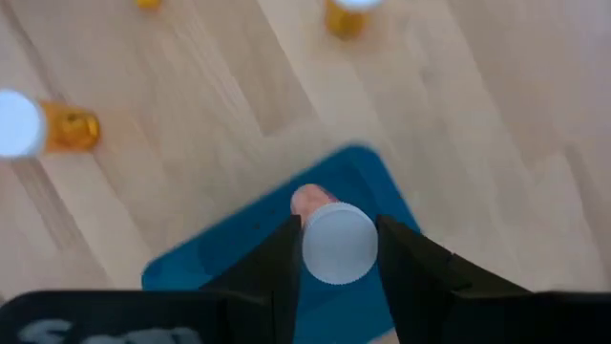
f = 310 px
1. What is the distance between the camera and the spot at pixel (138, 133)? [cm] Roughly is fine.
27 centimetres
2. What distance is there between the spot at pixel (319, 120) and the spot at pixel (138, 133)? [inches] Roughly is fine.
6 inches
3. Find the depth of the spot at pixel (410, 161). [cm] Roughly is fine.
27 centimetres
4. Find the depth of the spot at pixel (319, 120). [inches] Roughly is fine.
10 inches
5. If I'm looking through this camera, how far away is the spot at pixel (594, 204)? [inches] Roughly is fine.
10 inches
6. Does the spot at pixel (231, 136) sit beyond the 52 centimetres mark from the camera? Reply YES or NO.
NO
